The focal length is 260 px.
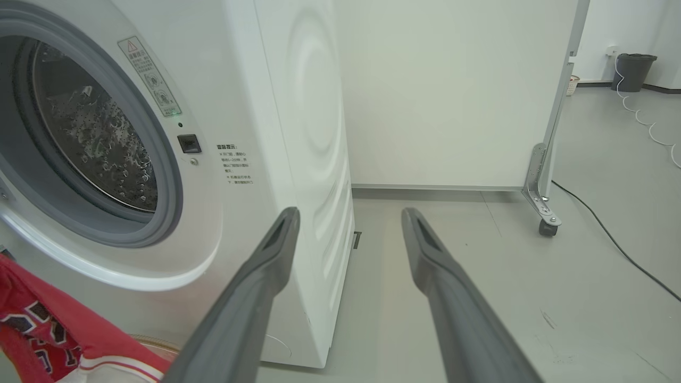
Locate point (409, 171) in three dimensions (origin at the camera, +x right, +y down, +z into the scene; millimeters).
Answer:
(241, -141, 913)

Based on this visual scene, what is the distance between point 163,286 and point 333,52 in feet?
1.774

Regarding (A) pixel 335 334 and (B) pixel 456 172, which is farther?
(B) pixel 456 172

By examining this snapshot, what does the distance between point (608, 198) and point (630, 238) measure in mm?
242

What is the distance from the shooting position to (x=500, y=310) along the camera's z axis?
57.4cm

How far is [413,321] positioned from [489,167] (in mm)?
581

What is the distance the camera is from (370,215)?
0.954 metres

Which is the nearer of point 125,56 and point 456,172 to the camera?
point 125,56

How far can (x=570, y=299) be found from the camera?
575 millimetres

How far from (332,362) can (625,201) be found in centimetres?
110.4

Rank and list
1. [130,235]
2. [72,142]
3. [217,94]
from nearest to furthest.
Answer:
[217,94] → [130,235] → [72,142]

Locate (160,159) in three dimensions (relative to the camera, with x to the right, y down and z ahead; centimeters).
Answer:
(-20.9, -6.0, 29.8)

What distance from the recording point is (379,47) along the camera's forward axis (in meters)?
0.729

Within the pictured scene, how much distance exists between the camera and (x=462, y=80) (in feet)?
2.411

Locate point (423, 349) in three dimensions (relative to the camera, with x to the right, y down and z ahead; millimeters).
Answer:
(168, 281, 522)

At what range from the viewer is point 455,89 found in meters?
0.750

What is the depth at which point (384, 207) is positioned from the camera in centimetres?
98.7

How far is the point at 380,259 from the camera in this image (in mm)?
752

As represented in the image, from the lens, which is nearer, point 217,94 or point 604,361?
point 217,94

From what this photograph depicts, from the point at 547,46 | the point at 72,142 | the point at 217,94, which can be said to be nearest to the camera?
the point at 217,94

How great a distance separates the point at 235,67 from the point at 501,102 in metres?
0.790

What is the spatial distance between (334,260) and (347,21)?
25.58 inches

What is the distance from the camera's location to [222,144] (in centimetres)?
25.7
